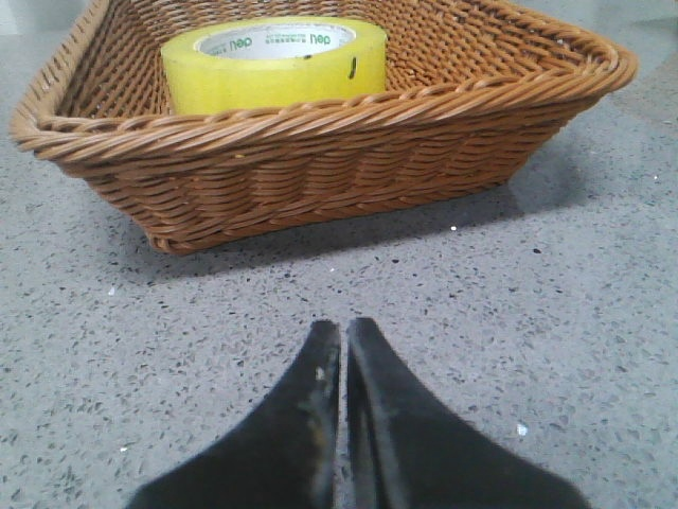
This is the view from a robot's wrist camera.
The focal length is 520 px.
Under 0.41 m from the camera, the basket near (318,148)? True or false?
True.

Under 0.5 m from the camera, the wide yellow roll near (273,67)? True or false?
True.

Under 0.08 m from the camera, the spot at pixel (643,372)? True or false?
False.

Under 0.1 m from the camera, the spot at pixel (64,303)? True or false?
False.

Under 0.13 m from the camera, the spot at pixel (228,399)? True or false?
False.

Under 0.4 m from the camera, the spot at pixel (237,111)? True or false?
True.

